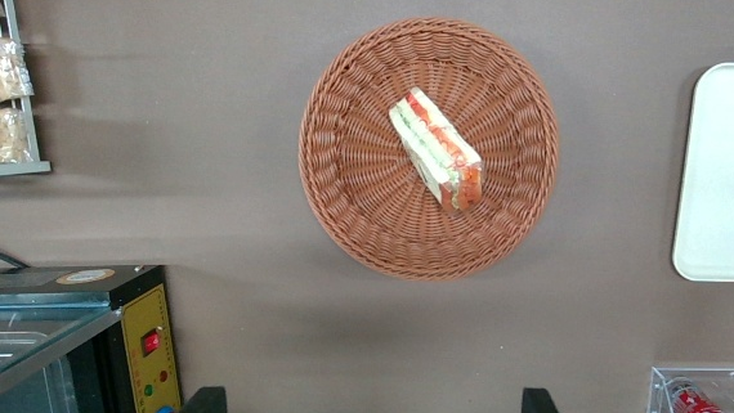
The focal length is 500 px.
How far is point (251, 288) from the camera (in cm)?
66.3
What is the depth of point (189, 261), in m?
0.658
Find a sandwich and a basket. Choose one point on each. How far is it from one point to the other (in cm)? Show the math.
Sandwich: at (437, 151), depth ≈ 51.0 cm
Basket: at (348, 203), depth ≈ 61.3 cm
Offset across the image ≈ 11.5 cm
Depth offset = 61.3 - 51.0 = 10.3 cm
Total distance = √(offset across the image² + depth offset²) = √(11.5² + 10.3²) = 15.4 cm
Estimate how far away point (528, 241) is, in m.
0.639
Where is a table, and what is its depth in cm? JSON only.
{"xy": [386, 332], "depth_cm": 67.1}
